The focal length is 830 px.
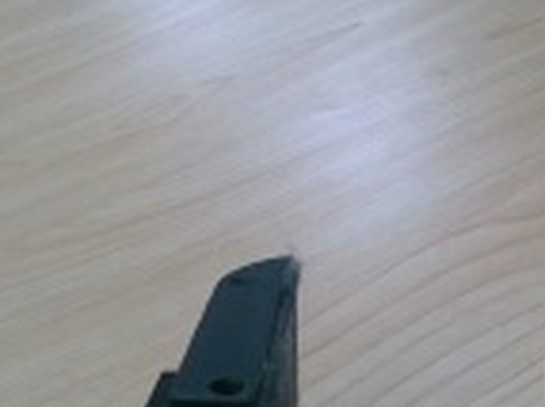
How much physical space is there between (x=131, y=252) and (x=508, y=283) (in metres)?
0.134

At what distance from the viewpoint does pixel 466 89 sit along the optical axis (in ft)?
1.169

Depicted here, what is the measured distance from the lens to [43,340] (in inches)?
10.89

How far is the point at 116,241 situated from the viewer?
310 millimetres

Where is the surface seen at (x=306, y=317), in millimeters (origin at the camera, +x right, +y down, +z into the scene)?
(11, 37, 267)

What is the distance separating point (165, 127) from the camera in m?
0.365

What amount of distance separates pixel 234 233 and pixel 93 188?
6.8 centimetres

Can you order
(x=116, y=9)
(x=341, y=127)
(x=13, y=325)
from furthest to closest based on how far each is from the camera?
(x=116, y=9) > (x=341, y=127) > (x=13, y=325)

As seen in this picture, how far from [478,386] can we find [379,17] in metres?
0.231

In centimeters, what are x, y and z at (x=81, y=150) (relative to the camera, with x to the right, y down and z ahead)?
(-7.9, -2.2, 36.0)

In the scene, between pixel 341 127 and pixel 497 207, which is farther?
pixel 341 127

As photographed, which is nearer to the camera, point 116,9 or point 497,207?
point 497,207

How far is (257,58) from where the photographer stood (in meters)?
0.398

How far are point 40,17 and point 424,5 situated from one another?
0.204 meters

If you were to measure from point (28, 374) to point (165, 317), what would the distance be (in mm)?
46

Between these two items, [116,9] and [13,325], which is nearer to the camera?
[13,325]

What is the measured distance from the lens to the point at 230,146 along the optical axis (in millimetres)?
347

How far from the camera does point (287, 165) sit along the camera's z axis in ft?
1.087

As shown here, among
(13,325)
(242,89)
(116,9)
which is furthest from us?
(116,9)

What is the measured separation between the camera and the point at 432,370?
24.3cm

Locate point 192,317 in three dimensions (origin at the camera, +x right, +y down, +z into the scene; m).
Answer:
(-0.026, 0.038, 0.275)

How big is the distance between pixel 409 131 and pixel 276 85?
0.071 m

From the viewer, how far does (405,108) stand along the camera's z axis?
1.151 feet
